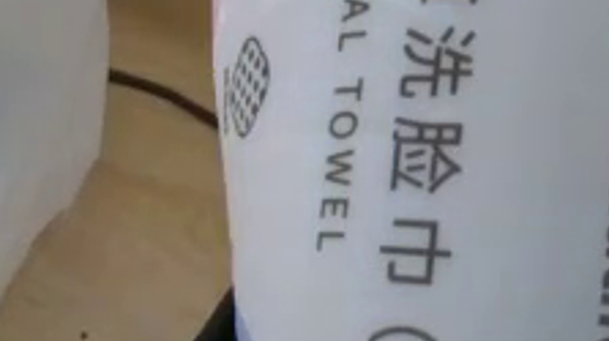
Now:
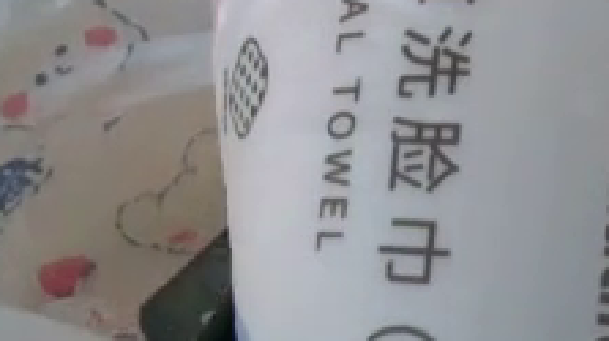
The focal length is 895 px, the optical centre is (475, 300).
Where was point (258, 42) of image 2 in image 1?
moved
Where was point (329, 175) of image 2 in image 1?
moved
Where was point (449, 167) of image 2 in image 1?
moved
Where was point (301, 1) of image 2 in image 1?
moved
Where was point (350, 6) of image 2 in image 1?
moved
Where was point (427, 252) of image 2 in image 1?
moved
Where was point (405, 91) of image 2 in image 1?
moved
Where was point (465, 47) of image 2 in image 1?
moved
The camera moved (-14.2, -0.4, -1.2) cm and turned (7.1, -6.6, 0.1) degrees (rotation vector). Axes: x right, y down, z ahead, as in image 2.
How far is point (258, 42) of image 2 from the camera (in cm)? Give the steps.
Same point in image 1: it moved, so can't triangulate
Depth ≈ 8.4 cm
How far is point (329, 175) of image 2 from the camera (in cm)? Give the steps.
Same point in image 1: it moved, so can't triangulate
Depth ≈ 8.0 cm
